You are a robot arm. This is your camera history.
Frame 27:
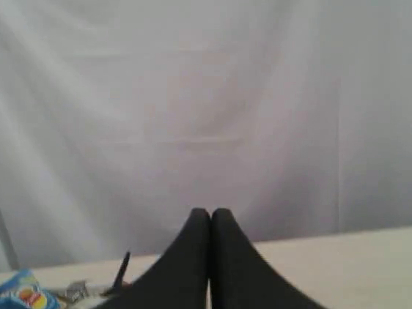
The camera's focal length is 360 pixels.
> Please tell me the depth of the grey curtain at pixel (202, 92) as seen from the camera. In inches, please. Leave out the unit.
27.8
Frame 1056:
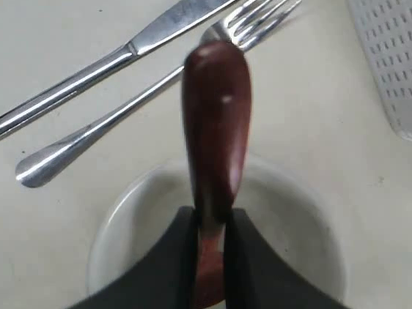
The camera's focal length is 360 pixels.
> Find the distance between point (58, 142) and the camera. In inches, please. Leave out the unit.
8.7
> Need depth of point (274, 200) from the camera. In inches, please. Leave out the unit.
8.2
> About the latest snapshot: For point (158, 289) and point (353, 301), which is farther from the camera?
point (353, 301)
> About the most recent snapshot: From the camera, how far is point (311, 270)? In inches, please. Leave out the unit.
7.9
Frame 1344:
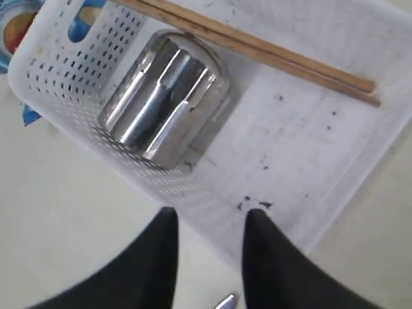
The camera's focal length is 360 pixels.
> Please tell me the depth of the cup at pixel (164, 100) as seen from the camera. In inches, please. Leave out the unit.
9.0
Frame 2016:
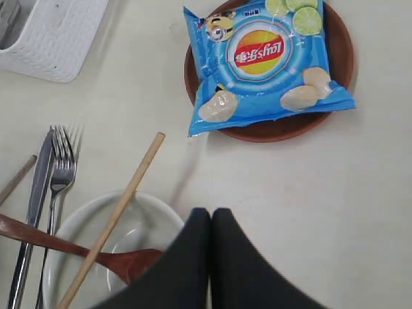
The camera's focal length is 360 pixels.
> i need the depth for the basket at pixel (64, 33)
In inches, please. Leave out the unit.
13.9
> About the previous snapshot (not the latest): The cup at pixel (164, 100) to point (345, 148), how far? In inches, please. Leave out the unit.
5.0
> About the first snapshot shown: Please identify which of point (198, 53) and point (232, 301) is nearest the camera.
point (232, 301)
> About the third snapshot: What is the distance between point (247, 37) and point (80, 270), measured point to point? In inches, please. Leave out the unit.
9.2
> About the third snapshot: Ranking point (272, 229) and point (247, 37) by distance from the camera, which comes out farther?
point (247, 37)
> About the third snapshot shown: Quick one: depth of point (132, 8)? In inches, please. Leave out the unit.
8.6
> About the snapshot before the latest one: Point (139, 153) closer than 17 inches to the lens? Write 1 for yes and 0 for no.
1
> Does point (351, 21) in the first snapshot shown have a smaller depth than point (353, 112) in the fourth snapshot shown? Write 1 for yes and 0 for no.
0
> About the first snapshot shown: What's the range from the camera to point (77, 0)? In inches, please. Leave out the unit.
25.2
